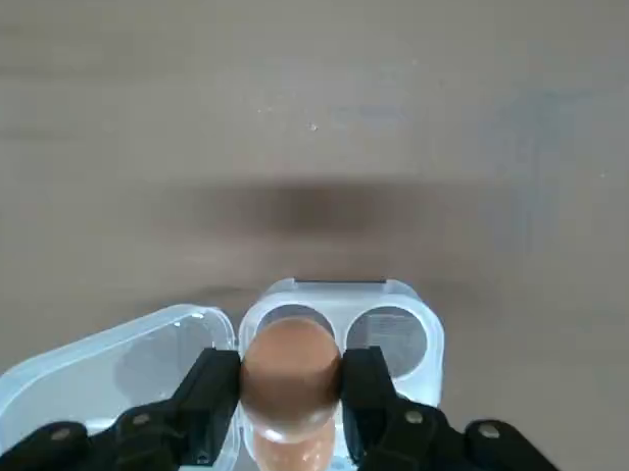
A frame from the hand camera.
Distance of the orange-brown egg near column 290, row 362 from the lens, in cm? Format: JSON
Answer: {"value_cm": 12.4}
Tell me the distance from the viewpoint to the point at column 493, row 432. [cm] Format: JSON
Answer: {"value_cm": 8.8}
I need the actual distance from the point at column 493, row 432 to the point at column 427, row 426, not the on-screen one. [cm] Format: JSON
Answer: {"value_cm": 1.5}
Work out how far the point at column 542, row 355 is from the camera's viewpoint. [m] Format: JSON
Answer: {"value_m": 0.230}
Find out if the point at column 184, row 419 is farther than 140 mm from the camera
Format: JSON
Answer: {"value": false}
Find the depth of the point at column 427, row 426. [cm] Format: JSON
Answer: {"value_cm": 9.1}
